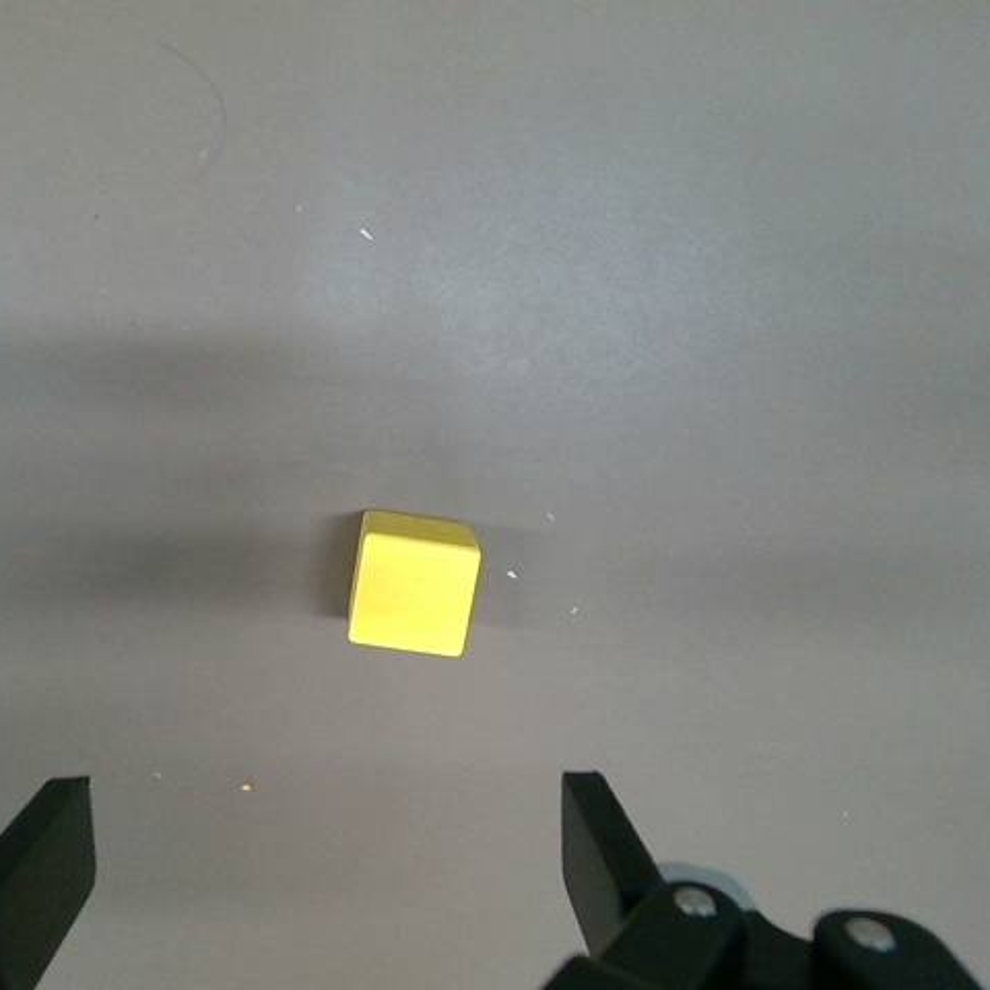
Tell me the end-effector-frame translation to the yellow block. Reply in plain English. Should be 2.7 centimeters to the right, 0.3 centimeters up and 17.2 centimeters forward.
